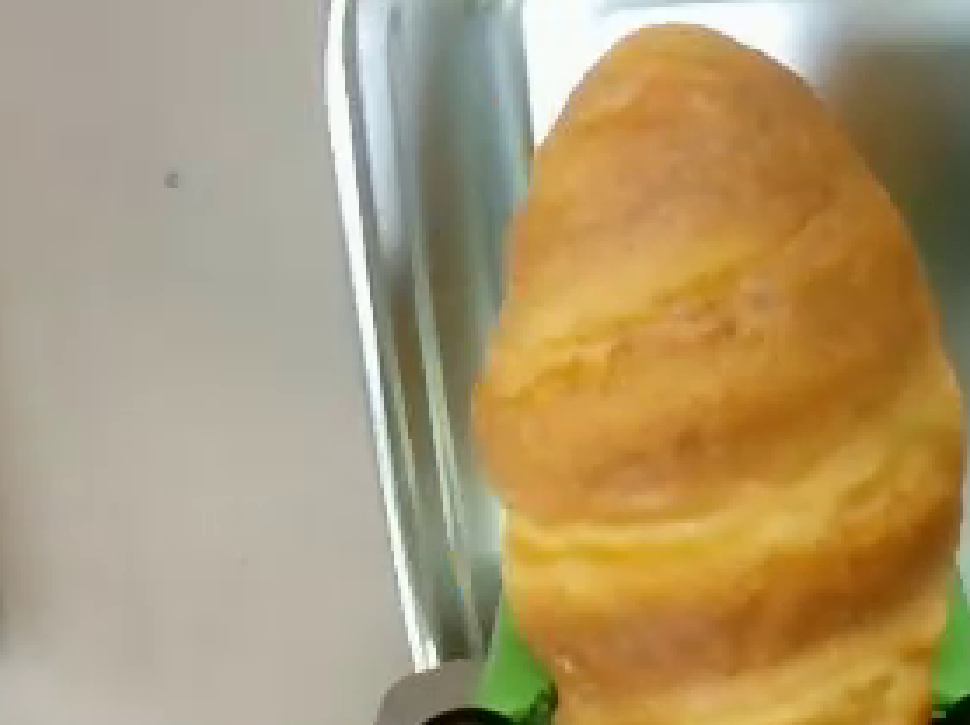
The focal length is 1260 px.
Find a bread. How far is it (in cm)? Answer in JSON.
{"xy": [717, 406], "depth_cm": 10.0}
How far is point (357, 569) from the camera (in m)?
0.257
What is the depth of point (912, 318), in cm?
11.1
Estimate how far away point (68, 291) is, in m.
0.254
